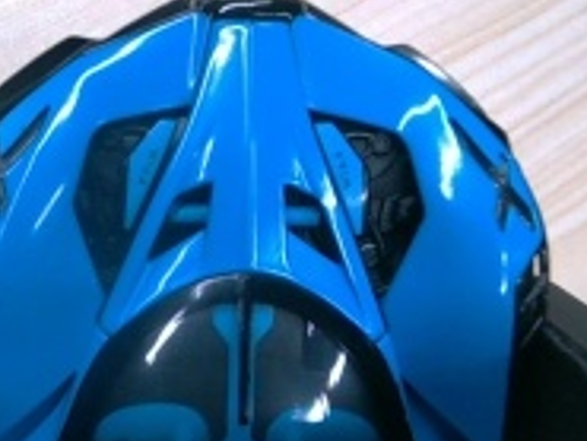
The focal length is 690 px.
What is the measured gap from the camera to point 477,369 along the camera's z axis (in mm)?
74

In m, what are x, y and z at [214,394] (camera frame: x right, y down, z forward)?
(-0.008, 0.017, 0.066)

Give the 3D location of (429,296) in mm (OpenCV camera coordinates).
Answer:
(13, 8, 72)

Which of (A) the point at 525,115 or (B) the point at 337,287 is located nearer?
(B) the point at 337,287

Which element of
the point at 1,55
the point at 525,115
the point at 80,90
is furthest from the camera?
the point at 525,115

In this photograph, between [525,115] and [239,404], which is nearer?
[239,404]

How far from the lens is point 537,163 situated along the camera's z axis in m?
0.197

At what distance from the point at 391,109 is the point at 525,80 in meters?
0.150

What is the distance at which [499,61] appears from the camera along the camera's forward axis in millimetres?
208

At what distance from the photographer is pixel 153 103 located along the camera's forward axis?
0.217 feet

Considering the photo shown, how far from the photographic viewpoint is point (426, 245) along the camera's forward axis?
0.234 feet

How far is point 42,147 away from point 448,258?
0.135 ft

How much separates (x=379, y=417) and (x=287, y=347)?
1.2 cm

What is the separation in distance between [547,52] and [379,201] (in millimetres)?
163

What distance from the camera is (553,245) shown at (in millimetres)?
187

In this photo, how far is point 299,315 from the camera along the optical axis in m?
0.067

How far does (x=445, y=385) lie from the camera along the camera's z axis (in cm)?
7.3

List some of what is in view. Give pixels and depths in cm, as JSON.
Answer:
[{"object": "glossy blue toy car", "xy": [242, 356], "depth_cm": 6.6}]
